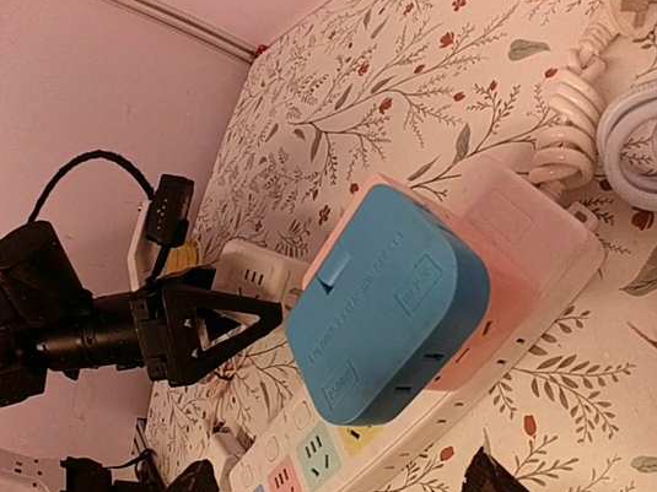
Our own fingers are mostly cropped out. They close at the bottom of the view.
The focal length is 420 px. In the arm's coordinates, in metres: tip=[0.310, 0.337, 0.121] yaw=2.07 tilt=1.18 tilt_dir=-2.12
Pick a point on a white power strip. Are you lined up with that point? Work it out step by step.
White power strip: pixel (307, 471)
Going straight down, the gripper lands at: (542, 458)
Error right in the picture ~ -0.133 m
Error up in the picture ~ 0.004 m
Picture right, in the arm's axes = (cos(yaw), sin(yaw)) = (cos(2.07), sin(2.07)) = (-0.479, 0.878)
Picture up, in the arm's axes = (-sin(yaw), cos(yaw)) = (-0.878, -0.479)
Move = error right * picture right + error up * picture up = -0.133 * (-0.479, 0.878) + 0.004 * (-0.878, -0.479) = (0.060, -0.119) m
Target = tip + move = (0.310, 0.337) + (0.060, -0.119) = (0.370, 0.218) m
Length of the move = sqrt(0.060**2 + (-0.119)**2) = 0.133 m
Lined up (within 0.02 m)? 0.133 >= 0.02, so no
